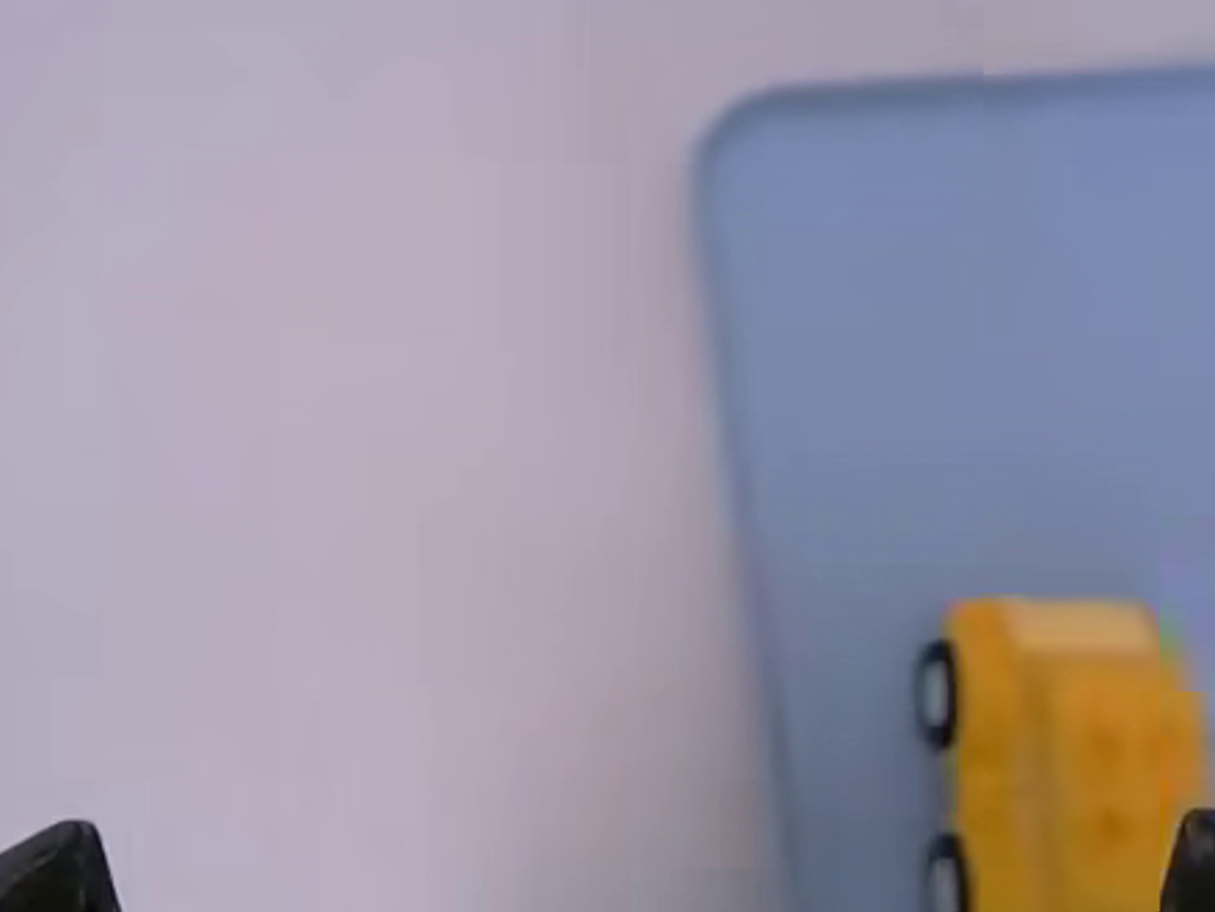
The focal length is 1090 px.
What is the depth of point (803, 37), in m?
0.364
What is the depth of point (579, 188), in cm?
34.4
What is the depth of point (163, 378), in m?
0.320
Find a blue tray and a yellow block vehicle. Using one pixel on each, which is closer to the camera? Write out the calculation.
Blue tray: pixel (1161, 334), depth ≈ 32.9 cm
Yellow block vehicle: pixel (1062, 717), depth ≈ 23.5 cm
Comparison: 23.5 < 32.9
Answer: yellow block vehicle
